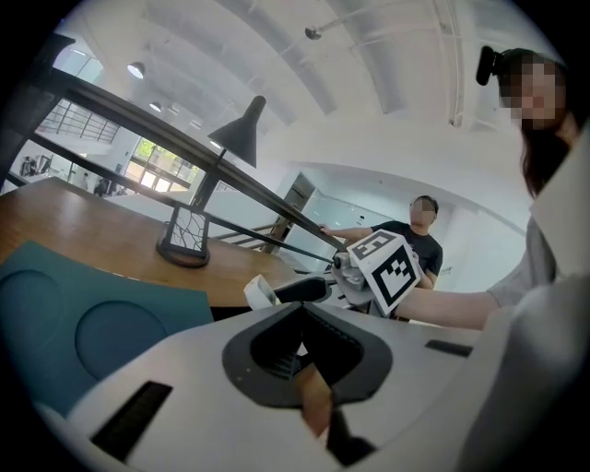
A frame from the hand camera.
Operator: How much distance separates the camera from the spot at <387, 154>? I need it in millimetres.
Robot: 1574 millimetres
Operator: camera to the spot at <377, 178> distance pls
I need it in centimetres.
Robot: 177 centimetres
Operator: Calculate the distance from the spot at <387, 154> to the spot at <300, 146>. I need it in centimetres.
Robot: 193 centimetres
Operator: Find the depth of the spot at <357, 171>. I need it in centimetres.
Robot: 193 centimetres
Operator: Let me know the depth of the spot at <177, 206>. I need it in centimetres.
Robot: 31 centimetres
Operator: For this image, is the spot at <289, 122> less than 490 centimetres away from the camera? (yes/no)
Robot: yes
